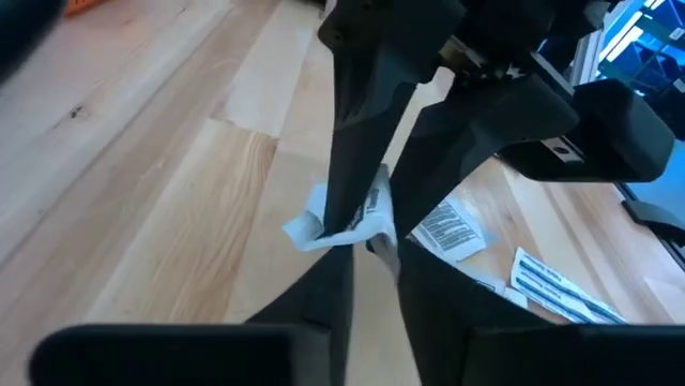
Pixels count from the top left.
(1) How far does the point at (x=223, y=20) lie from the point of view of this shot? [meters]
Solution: about 0.321 m
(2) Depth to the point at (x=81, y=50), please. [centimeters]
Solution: about 22.3 cm
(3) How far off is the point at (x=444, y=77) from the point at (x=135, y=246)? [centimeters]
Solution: about 37.4 cm
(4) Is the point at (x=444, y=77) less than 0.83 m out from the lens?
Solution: yep
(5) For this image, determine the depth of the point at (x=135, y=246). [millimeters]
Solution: about 144 mm
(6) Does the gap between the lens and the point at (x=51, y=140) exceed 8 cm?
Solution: yep
